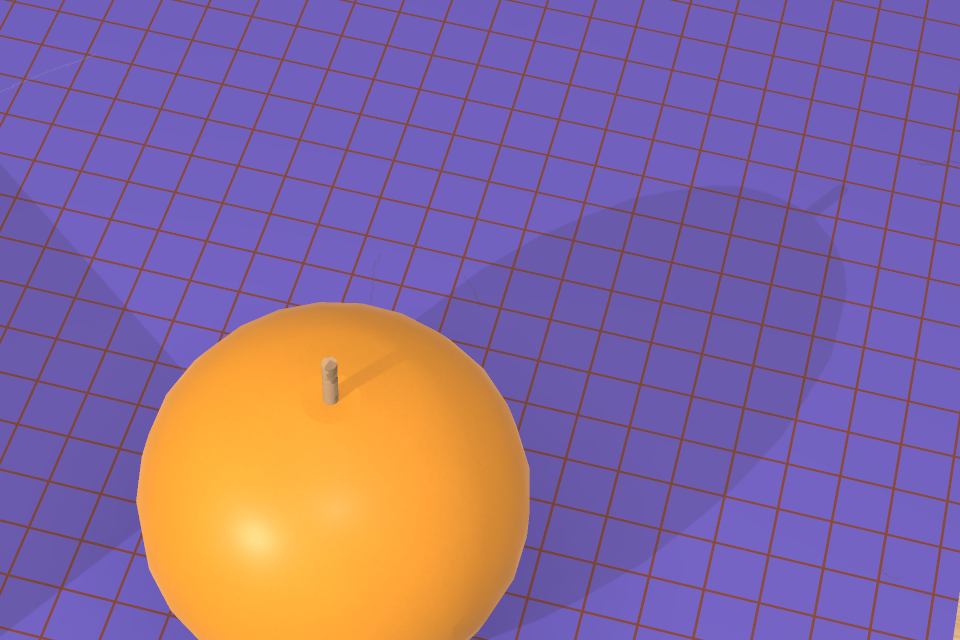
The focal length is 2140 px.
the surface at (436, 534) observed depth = 34.0 cm
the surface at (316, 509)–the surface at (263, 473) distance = 1.0 cm
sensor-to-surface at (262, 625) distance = 34.1 cm
